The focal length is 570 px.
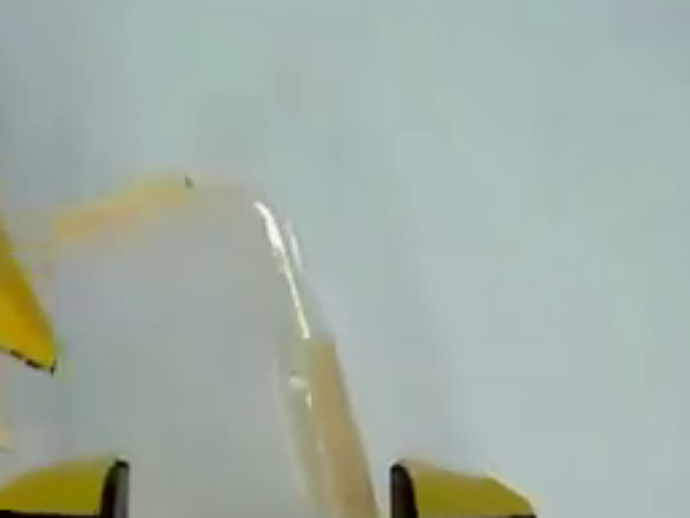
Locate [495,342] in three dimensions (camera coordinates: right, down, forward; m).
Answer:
(0.059, 0.032, 0.213)

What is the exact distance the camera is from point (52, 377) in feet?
0.695

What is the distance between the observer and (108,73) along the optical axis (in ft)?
0.916

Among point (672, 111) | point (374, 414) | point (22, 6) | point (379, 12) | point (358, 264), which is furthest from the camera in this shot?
point (22, 6)

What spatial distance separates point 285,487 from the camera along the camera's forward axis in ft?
0.637

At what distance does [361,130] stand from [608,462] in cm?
17.8

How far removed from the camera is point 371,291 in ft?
0.735

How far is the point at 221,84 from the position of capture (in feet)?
0.888

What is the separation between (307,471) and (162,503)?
0.056 meters

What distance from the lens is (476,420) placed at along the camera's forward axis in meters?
0.202

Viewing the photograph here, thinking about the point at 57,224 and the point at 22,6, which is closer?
the point at 57,224

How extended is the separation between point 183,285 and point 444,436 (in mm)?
119

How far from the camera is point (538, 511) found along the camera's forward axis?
18.7 cm

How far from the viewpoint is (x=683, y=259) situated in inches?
8.77

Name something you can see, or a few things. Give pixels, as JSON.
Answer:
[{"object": "blurred clear container", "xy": [173, 371]}]

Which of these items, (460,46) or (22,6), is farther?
(22,6)

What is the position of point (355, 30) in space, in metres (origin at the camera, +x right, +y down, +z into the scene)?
(0.008, -0.119, 0.282)

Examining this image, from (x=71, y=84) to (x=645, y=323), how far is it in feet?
1.018
